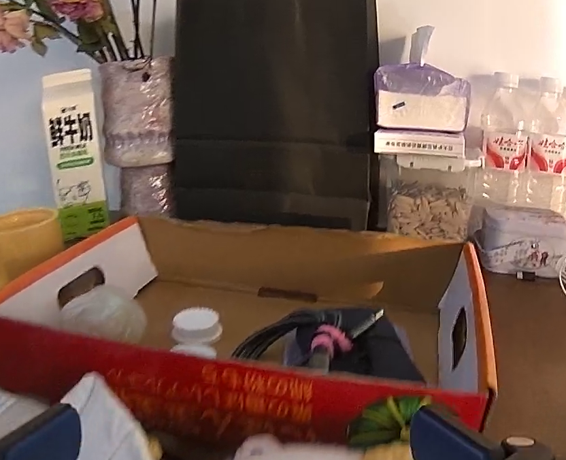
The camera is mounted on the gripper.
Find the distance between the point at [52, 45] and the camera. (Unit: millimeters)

Roughly 792 mm from the viewpoint.

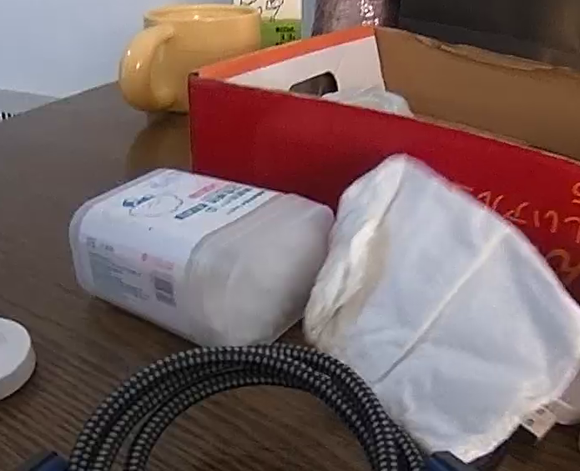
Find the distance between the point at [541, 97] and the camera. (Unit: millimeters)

Roughly 418 mm from the viewpoint.

